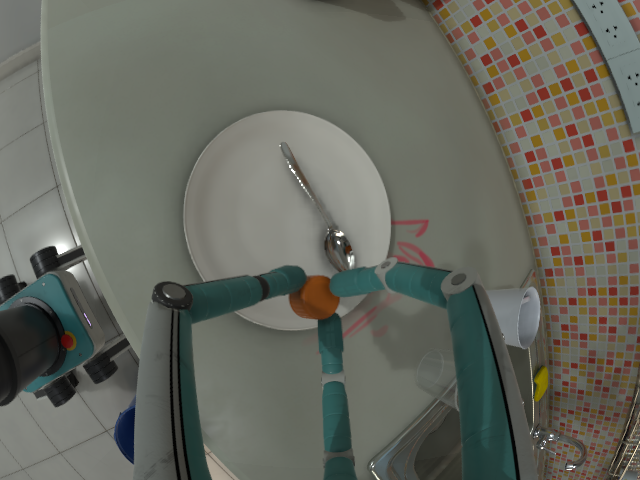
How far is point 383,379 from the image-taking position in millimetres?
299

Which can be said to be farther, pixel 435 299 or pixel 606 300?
pixel 606 300

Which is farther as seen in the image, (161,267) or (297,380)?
(297,380)

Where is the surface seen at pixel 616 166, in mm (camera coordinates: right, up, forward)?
(492, 122, 290)

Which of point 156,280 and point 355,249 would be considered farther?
point 355,249

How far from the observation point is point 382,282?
0.138 meters

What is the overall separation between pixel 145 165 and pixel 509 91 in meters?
0.570

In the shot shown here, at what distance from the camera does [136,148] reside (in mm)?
207

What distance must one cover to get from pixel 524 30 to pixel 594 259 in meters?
0.439

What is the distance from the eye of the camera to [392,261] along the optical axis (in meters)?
0.138

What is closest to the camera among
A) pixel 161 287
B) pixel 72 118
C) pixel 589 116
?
pixel 161 287

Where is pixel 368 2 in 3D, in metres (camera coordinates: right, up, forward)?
(0.078, 0.384, 0.355)

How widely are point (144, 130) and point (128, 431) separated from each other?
1000 mm

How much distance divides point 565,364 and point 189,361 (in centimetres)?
83.1

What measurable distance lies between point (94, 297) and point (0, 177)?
2.194ft

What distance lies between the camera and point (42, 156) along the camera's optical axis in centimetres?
72.5

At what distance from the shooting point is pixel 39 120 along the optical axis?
0.710 meters

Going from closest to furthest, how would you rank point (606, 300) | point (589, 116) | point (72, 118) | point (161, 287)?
1. point (161, 287)
2. point (72, 118)
3. point (589, 116)
4. point (606, 300)

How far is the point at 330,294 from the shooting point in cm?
17.2

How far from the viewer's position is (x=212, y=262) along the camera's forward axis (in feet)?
0.715

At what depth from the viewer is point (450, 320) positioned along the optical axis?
0.261ft

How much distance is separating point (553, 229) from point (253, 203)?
557mm

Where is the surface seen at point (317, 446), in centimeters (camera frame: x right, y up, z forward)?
(-0.3, -22.0, 25.5)
